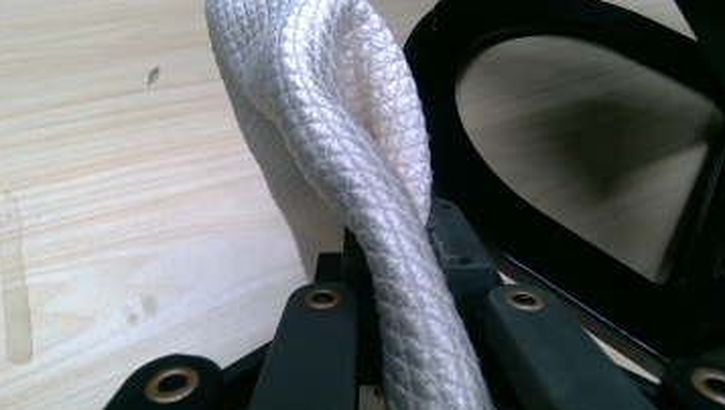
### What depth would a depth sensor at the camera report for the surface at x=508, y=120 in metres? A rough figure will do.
Approximately 0.29m

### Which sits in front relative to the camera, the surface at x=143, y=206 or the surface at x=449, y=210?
The surface at x=449, y=210

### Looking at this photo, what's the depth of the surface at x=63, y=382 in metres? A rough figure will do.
Approximately 0.18m

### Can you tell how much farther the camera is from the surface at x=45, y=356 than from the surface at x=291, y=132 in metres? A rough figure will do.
Approximately 0.10m

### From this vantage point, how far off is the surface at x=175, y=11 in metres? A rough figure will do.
Approximately 0.31m

